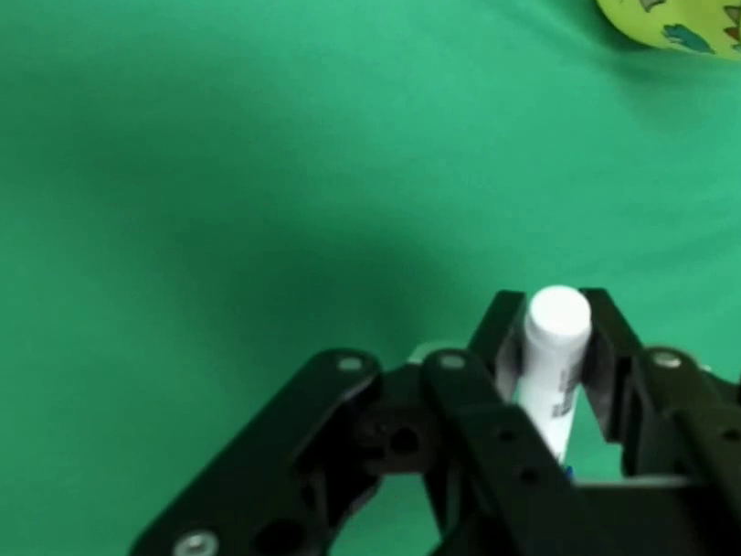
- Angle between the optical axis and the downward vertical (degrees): 26
